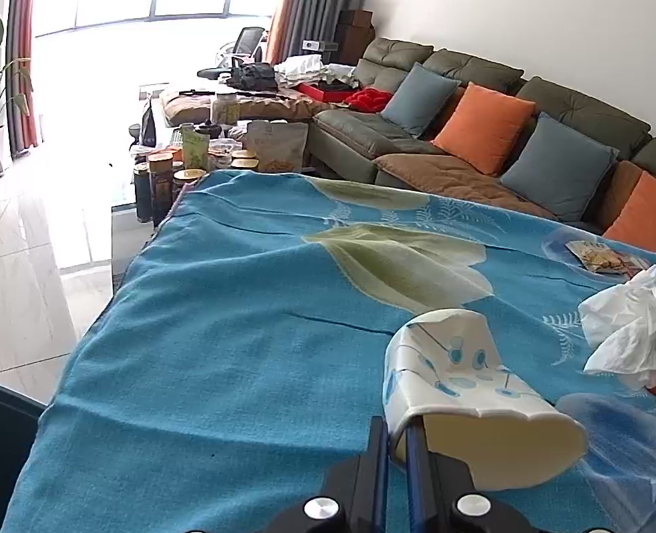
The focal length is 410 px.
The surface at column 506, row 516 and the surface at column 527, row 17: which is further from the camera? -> It's the surface at column 527, row 17.
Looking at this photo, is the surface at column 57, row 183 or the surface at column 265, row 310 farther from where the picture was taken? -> The surface at column 57, row 183 lies farther out.
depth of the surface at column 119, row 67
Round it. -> I'd say 13 feet.
